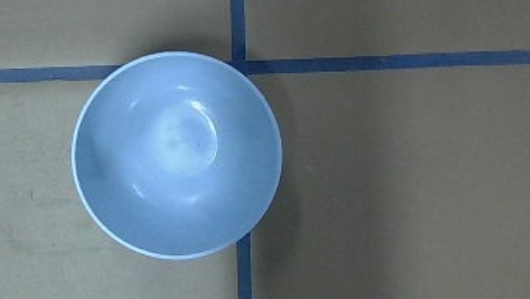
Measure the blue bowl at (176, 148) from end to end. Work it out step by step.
True size ≈ 13.8 cm
Endpoints: (72, 155), (280, 155)
Apparent size = 280 - 72 = 208 px
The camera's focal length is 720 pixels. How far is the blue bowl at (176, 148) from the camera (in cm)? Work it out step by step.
Depth = focal length · true size / apparent size = 720 · 13.8 / 208 = 47.8 cm
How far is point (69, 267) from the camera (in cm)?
52.9
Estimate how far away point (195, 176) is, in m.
0.518
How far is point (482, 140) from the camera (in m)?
0.517
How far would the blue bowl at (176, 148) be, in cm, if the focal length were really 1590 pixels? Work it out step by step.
Depth = focal length · true size / apparent size = 1590 · 13.8 / 208 = 105.5 cm
